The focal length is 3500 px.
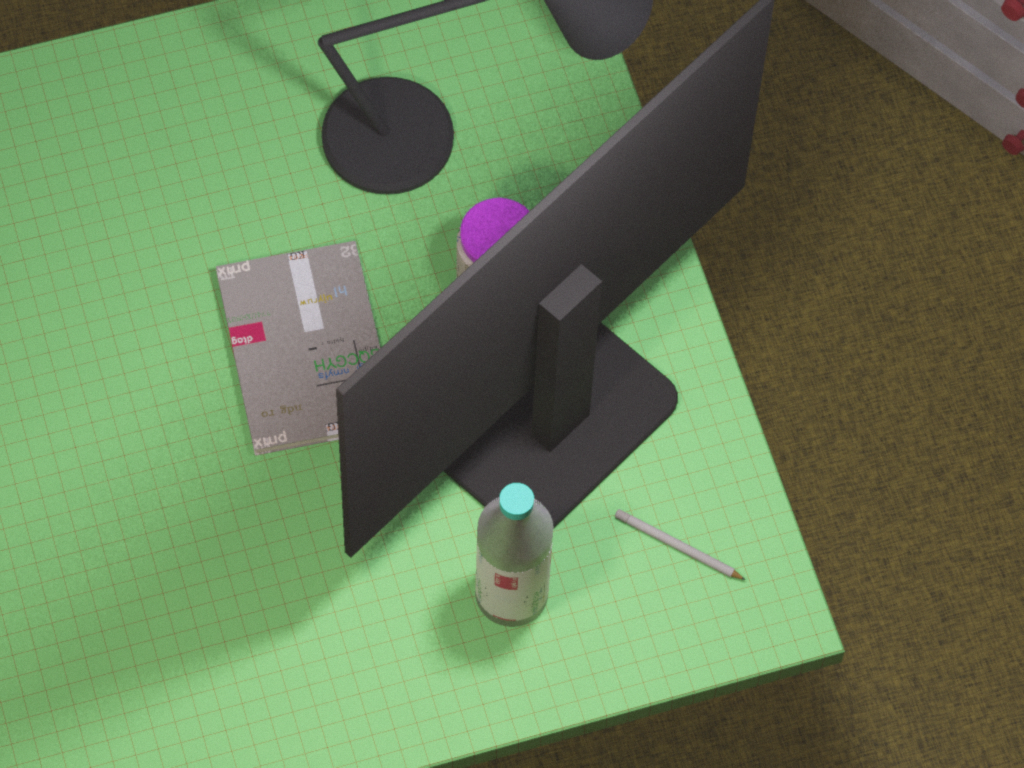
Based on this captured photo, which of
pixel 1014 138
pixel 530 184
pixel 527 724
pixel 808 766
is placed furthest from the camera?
pixel 1014 138

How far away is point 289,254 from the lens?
3.42m

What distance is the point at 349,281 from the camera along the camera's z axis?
340.6 centimetres

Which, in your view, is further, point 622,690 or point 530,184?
point 530,184

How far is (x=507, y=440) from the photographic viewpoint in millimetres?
3336

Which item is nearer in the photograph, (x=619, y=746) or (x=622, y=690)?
(x=622, y=690)

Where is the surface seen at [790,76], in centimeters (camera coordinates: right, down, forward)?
(34.7, -38.3, 435.2)

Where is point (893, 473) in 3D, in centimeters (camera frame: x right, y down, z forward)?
(44.8, 10.5, 410.9)

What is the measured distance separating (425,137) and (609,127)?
0.19 m

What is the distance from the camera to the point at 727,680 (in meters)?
3.24

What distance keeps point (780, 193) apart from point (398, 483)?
1266mm

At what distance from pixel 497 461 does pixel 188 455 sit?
0.967ft

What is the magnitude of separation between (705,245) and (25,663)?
129.1 centimetres

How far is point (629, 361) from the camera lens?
11.078ft

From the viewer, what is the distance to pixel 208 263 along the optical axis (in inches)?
134.90

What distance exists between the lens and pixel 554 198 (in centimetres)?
295.5

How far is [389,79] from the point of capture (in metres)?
3.50

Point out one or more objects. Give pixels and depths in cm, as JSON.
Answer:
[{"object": "bottle", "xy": [513, 557], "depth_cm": 312.5}, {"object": "book", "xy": [297, 340], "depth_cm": 337.6}]
